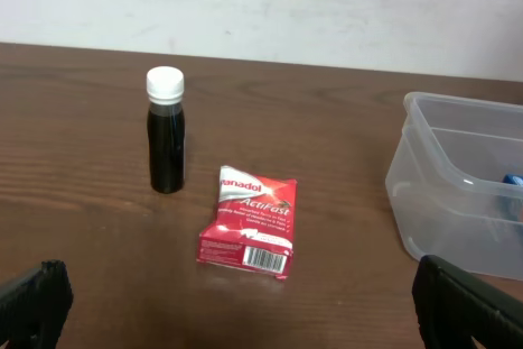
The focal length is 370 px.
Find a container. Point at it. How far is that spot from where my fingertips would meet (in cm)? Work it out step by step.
Where the fingertips would meet: pixel (228, 276), depth ≈ 9.5 cm
Container: pixel (454, 187), depth ≈ 24.4 cm
Forward = object depth - fingertip depth = 24.4 - 9.5 = 14.9 cm
Right of the fingertips ≈ 15.1 cm
Down from the fingertips ≈ -0.7 cm
Total distance = √(forward² + right² + down²) = √(14.9² + 15.1² + (-0.7)²) = 21.2 cm
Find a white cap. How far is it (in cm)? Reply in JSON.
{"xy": [166, 84], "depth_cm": 28.7}
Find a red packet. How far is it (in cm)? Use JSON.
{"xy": [251, 233], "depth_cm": 26.7}
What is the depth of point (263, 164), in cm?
38.6
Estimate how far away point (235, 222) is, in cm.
27.2
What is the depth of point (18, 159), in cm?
35.1
